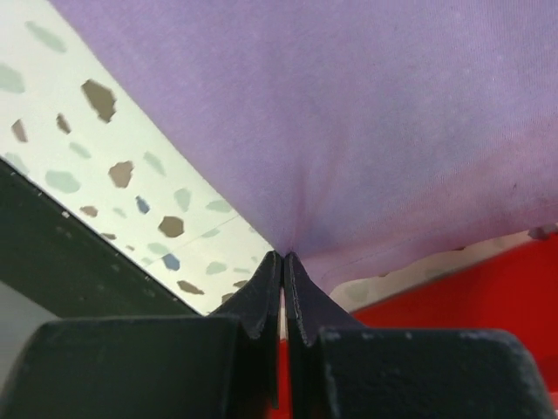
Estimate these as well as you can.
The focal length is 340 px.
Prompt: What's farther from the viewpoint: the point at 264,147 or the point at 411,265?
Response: point at 411,265

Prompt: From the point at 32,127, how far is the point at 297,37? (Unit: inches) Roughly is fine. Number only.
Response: 6

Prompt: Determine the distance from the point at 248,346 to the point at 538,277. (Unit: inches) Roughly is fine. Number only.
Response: 6

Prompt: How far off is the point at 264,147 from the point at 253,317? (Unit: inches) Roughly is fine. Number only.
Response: 4

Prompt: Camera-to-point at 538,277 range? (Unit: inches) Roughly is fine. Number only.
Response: 6

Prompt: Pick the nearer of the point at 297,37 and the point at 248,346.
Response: point at 248,346

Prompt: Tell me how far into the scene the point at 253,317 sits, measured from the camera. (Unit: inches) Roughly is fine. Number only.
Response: 3

